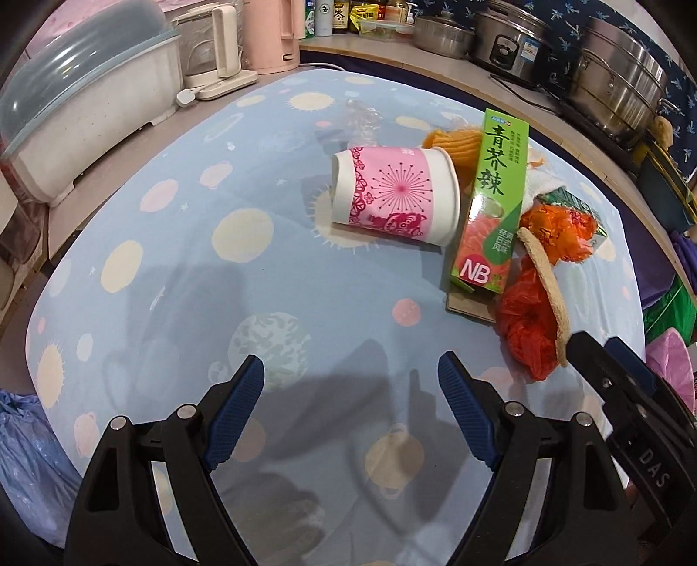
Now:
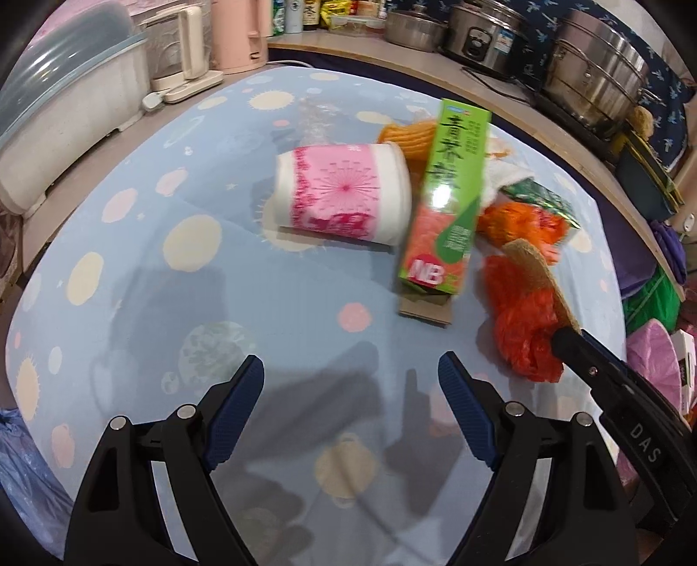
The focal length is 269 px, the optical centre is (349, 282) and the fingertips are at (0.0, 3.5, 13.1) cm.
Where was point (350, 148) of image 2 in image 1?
[403, 151]
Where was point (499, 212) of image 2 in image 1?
[537, 219]
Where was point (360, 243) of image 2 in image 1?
[412, 242]
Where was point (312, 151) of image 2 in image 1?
[367, 152]
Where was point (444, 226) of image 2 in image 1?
[490, 229]
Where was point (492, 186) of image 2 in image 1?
[530, 194]
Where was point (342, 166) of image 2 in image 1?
[397, 168]
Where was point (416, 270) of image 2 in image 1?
[466, 269]
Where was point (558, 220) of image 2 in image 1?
[587, 228]
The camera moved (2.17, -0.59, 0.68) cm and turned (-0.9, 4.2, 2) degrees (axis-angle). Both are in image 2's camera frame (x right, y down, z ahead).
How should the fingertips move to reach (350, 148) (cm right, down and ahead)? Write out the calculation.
Match in image 1: (403, 151)
Lens distortion: too large to triangulate
Estimated depth ~ 16.7 cm
Right of the camera ~ 0.1 cm
Down from the camera ~ -9.1 cm
From the fingertips = (right, down, depth) - fingertips = (0.1, -9.1, 16.7) - (0.0, 3.5, 13.1) = (0.1, -12.6, 3.6) cm
Between the fingers? no
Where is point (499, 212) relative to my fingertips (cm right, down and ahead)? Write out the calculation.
Match in image 1: (537, 219)
Lens distortion: too large to triangulate
Estimated depth ~ 17.5 cm
Right of the camera ~ 11.4 cm
Down from the camera ~ -5.3 cm
From the fingertips = (right, down, depth) - fingertips = (11.4, -5.3, 17.5) - (0.0, 3.5, 13.1) = (11.4, -8.8, 4.4) cm
Between the fingers? no
